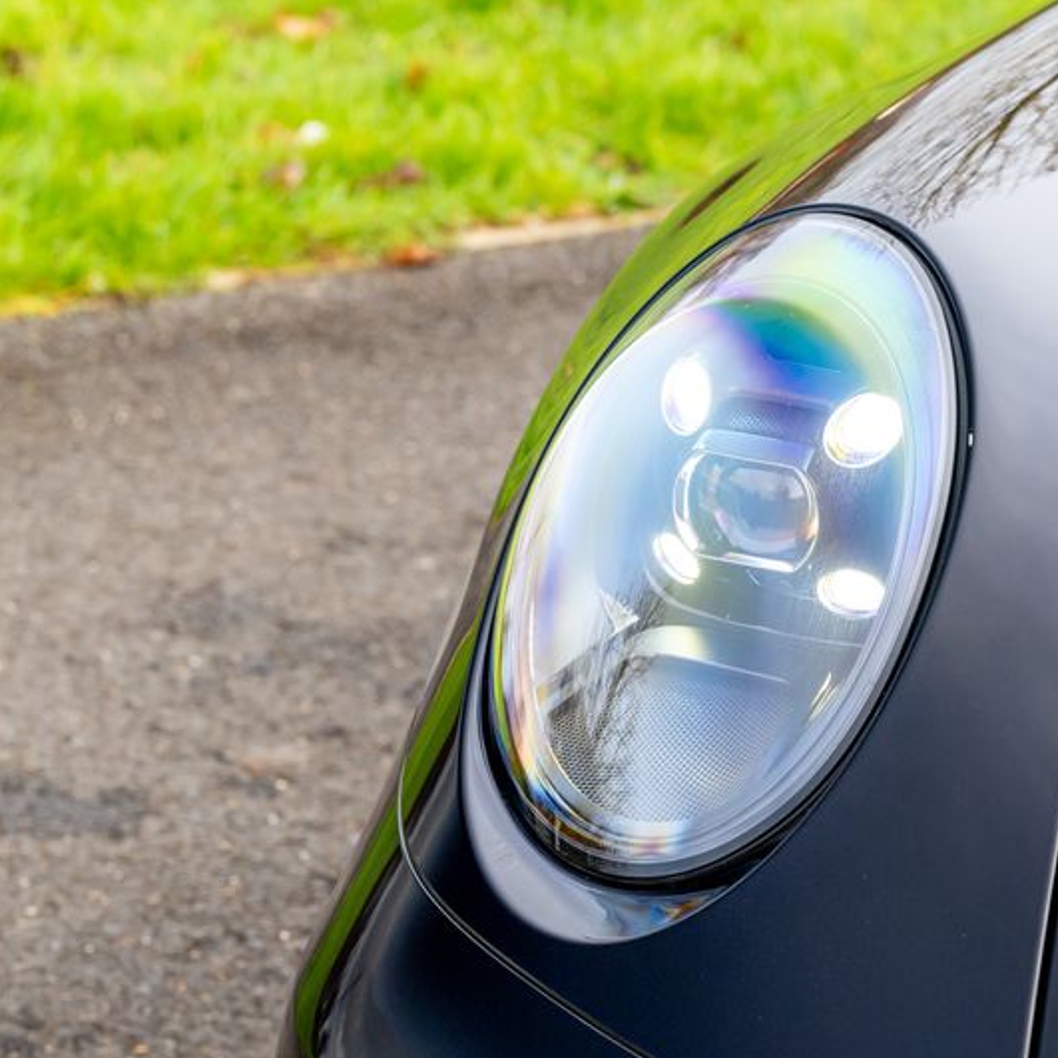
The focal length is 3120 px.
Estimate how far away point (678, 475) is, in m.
1.371
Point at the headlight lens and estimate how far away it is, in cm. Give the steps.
Position in the image: (724, 546)
Edge pixels: (586, 863), (867, 224)
Span in pixels = sqrt((867 - 586)**2 + (863 - 224)**2) = 698 px
Physical span ~ 30.0 cm
Depth = focal length * physical span / span in pixels = 3120 * 30.0 / 698 = 134.1 cm
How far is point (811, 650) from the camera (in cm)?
129.4
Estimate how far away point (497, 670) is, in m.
1.368
